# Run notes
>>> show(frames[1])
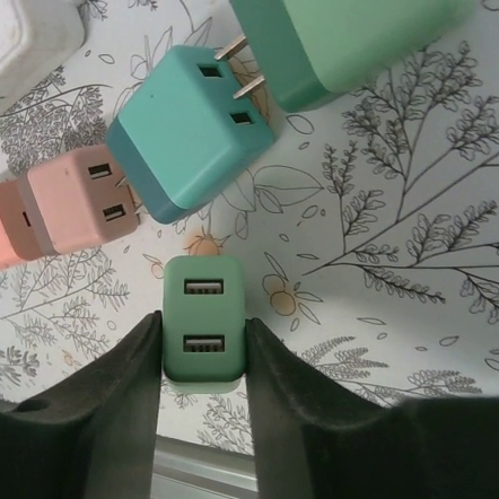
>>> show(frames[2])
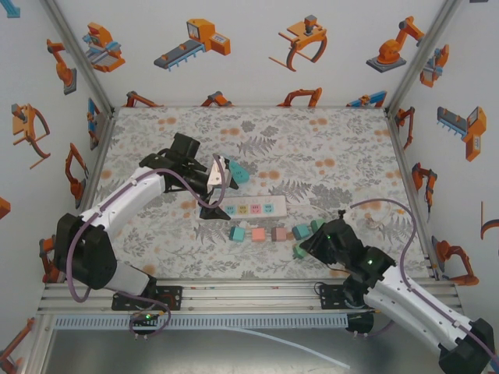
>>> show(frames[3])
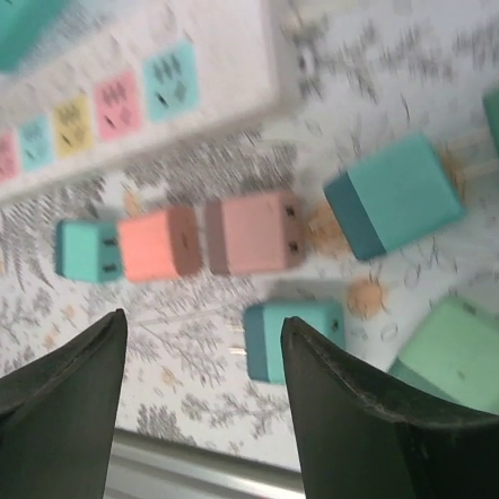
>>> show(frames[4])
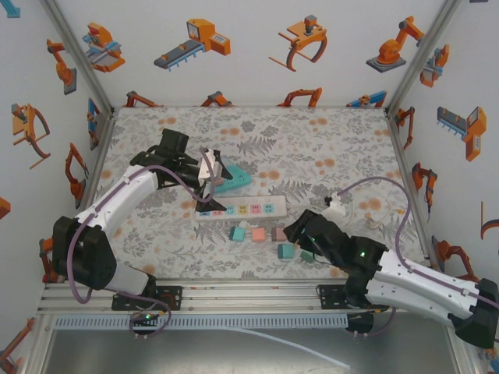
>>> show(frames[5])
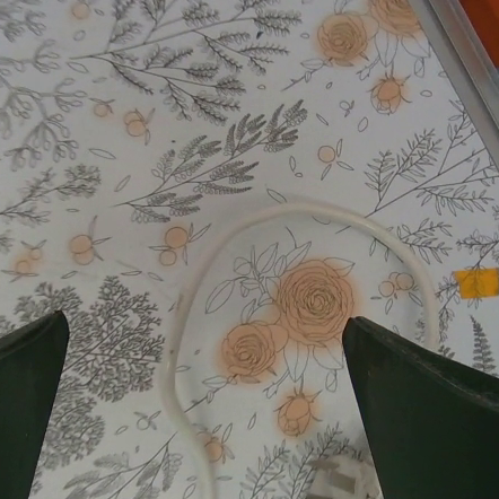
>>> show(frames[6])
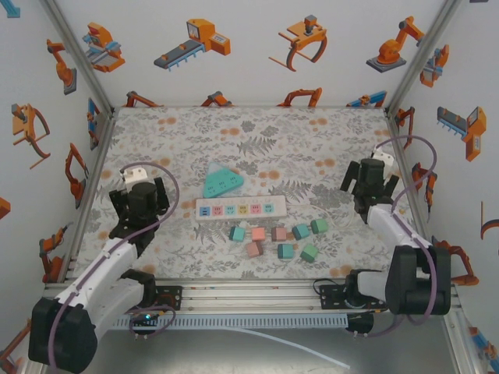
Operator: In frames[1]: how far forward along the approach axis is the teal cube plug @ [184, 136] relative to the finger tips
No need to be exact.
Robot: 4 cm.
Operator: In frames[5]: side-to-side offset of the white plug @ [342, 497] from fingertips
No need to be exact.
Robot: Right by 7 cm.
